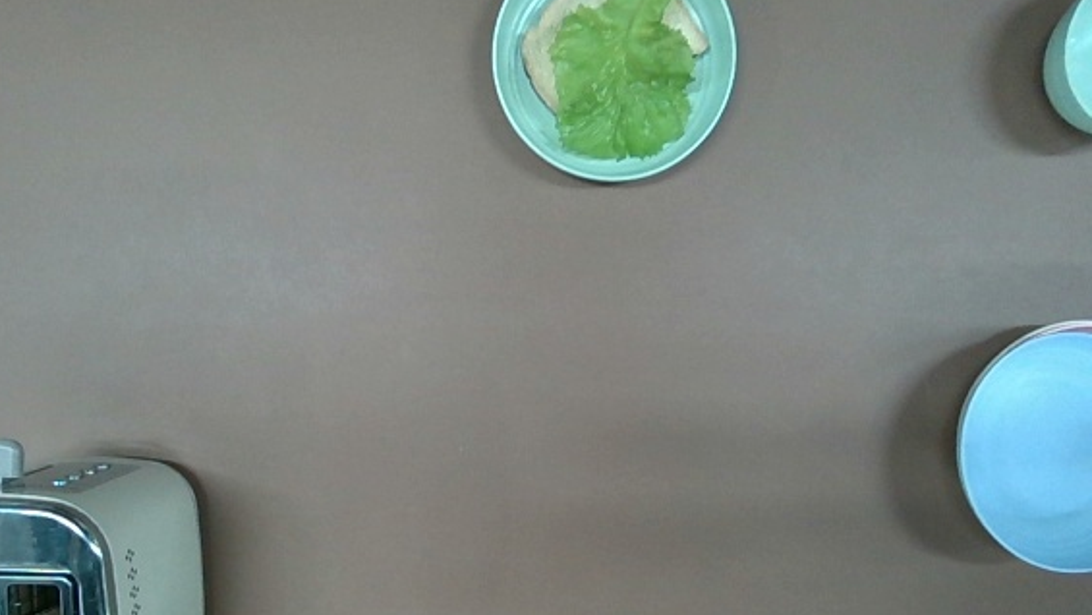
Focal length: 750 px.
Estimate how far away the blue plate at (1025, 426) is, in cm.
65.9
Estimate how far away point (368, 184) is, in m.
0.64
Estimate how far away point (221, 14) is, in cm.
62.2
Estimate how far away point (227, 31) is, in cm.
62.3
